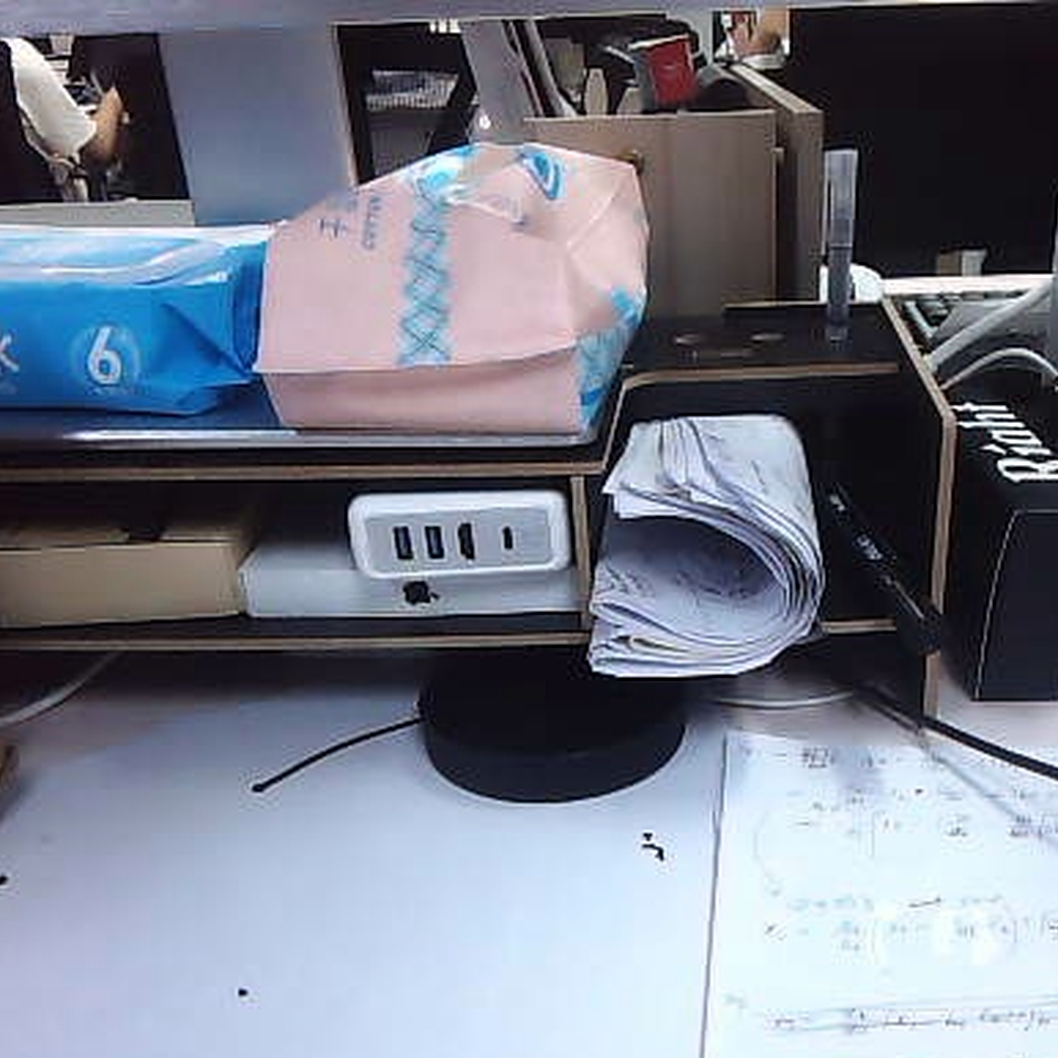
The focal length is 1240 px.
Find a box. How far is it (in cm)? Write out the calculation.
Location: (163, 563)
Edge pixels: (115, 515), (121, 619)
Size in pixels = √((121 - 115)² + (619 - 515)²) = 104 px
Physical size ≈ 3.8 cm
Distance from the camera = focal length · physical size / size in pixels = 1240 · 3.8 / 104 = 45.3 cm
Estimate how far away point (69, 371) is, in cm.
43.0
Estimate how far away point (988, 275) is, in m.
0.968
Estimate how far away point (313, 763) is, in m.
0.465
